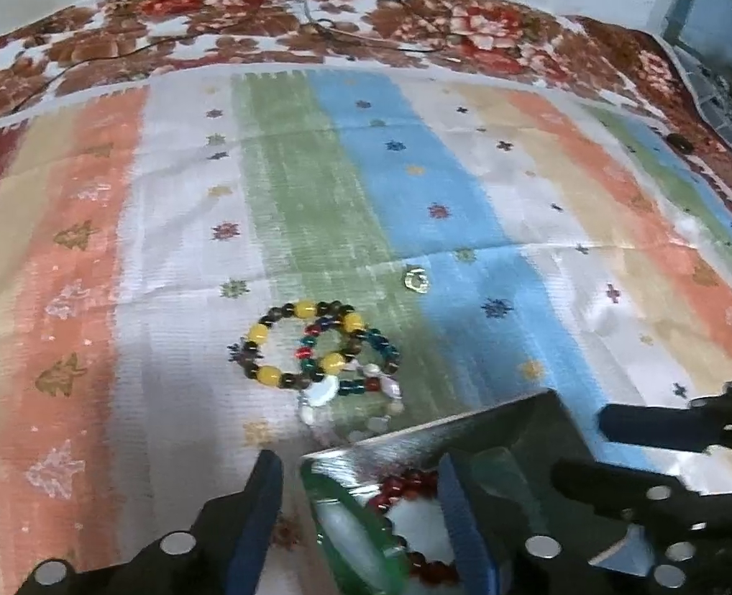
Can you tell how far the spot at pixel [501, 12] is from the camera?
Its depth is about 33.0 inches.
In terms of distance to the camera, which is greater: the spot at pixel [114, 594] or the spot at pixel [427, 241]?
I think the spot at pixel [427, 241].
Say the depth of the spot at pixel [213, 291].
I'd say 12.2 inches.
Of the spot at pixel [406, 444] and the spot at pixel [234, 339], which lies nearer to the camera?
The spot at pixel [406, 444] is in front.
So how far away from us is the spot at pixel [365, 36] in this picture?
The depth is 29.8 inches.
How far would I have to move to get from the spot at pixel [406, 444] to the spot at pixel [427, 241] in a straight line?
Somewhere around 8.5 inches.
